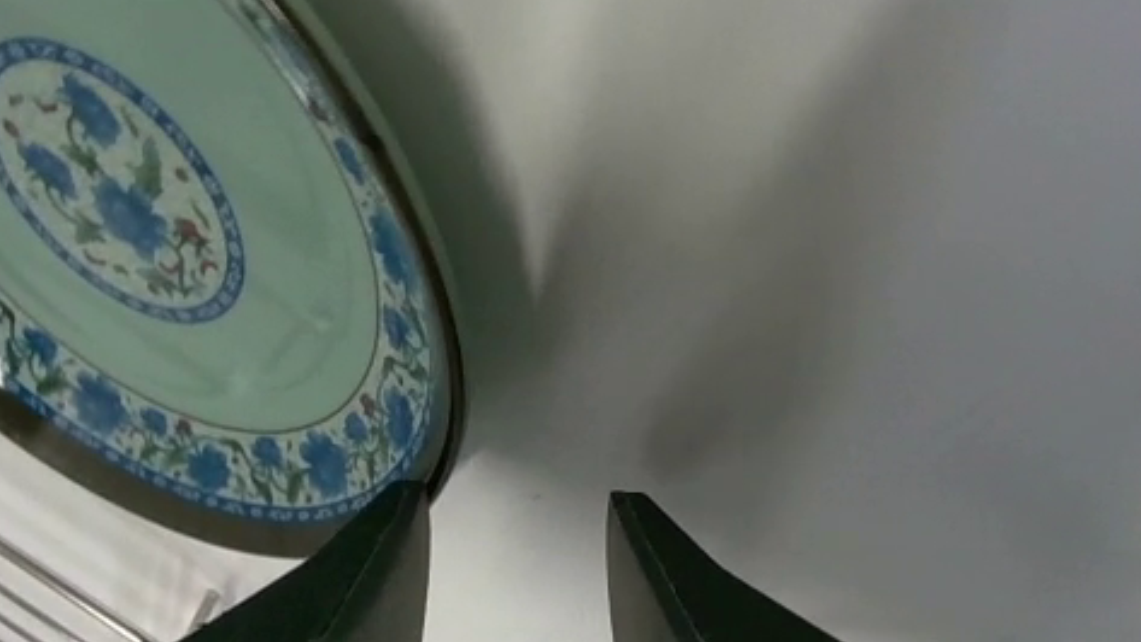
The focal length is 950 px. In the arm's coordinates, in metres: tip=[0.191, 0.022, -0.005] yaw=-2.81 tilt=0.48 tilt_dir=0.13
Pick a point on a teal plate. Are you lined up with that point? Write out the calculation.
Teal plate: pixel (42, 121)
Going straight down, the gripper lands at: (545, 453)
Gap right in the picture ≈ -0.076 m
Gap up in the picture ≈ 0.049 m
Picture right, in the arm's axes = (cos(yaw), sin(yaw)) = (cos(-2.81), sin(-2.81)) = (-0.946, -0.326)
Picture up, in the arm's axes = (-sin(yaw), cos(yaw)) = (0.326, -0.946)
Move = gap right × picture right + gap up × picture up = -0.076 × (-0.946, -0.326) + 0.049 × (0.326, -0.946) = (0.088, -0.022) m
Goal = tip + move = (0.191, 0.022) + (0.088, -0.022) = (0.279, 0.000) m
Distance to move = √(0.088² + (-0.022)²) = 0.091 m
Lined up (within 0.02 m)? 0.091 ≥ 0.02, so no
